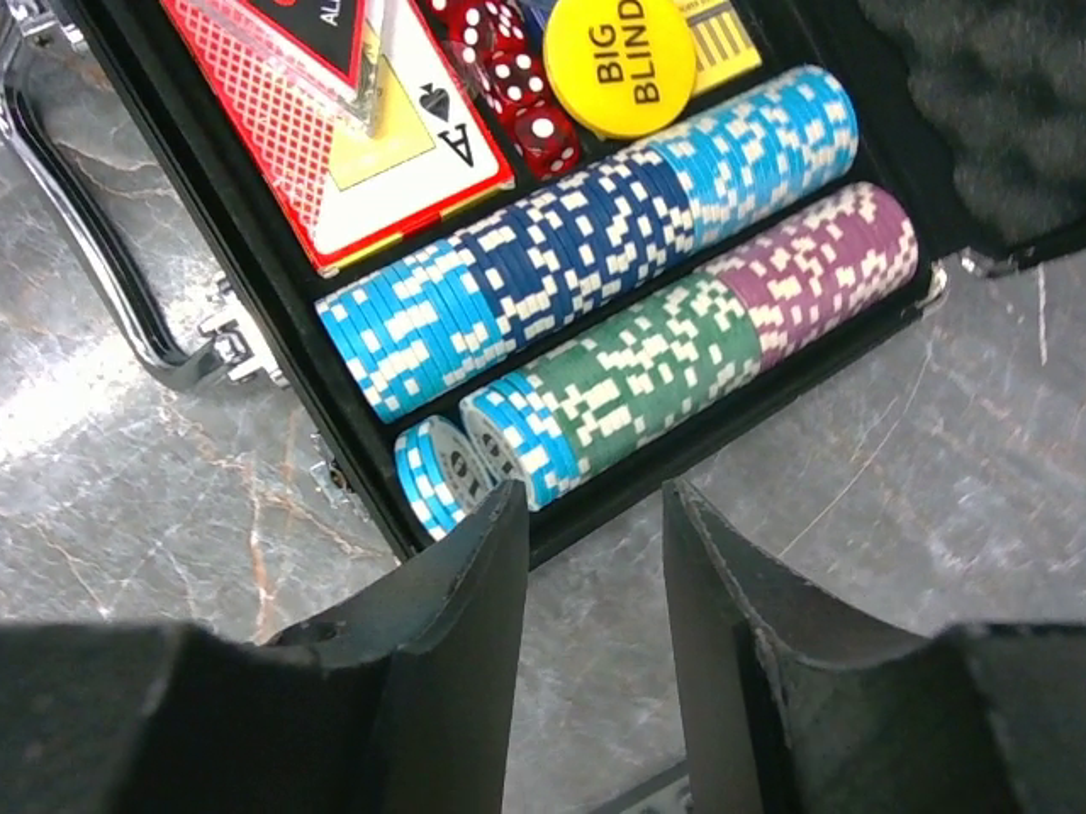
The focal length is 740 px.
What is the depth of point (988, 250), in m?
0.244
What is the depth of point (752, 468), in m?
0.270
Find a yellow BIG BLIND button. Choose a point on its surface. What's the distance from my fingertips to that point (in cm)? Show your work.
Where the fingertips would meet: pixel (596, 494), depth: about 14.9 cm
Yellow BIG BLIND button: pixel (618, 41), depth: about 22.6 cm
Forward = object depth - fingertip depth = 22.6 - 14.9 = 7.7 cm
Right of the fingertips: about 0.6 cm
Down from the fingertips: about -13.1 cm
Total distance = sqrt(forward^2 + right^2 + down^2) = sqrt(7.7^2 + 0.6^2 + (-13.1)^2) = 15.2 cm
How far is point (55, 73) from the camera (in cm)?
21.8
